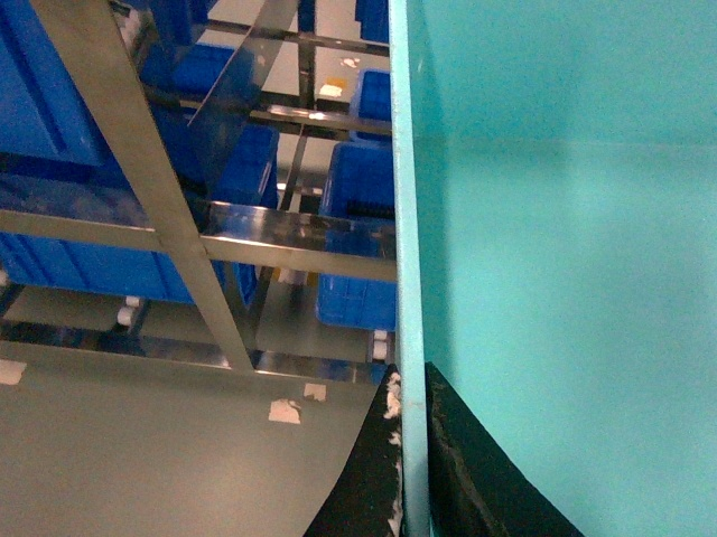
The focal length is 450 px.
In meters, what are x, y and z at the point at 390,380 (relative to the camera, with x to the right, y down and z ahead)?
(0.004, 0.020, 0.086)

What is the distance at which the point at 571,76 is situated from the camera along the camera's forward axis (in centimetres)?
18.0

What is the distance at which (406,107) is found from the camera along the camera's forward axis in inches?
3.69

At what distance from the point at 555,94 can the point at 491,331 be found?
0.104m

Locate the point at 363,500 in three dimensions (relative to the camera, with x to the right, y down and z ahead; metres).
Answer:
(-0.001, 0.032, 0.064)

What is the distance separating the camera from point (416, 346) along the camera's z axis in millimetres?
83

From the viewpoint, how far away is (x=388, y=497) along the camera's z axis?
0.064m

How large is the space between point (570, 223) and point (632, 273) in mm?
34

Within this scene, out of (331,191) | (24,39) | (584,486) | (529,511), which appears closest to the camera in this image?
(529,511)

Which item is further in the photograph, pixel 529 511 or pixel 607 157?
pixel 607 157

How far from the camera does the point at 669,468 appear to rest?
170 mm

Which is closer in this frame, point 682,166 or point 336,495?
point 336,495

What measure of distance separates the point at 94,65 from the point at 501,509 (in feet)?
0.937

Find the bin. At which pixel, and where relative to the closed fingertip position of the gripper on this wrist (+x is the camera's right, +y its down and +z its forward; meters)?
(560, 225), offset (0.077, -0.046, 0.099)

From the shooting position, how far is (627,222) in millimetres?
201

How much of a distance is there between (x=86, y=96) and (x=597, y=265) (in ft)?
0.976

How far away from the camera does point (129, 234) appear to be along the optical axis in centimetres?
36.6

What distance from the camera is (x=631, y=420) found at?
17.4 cm
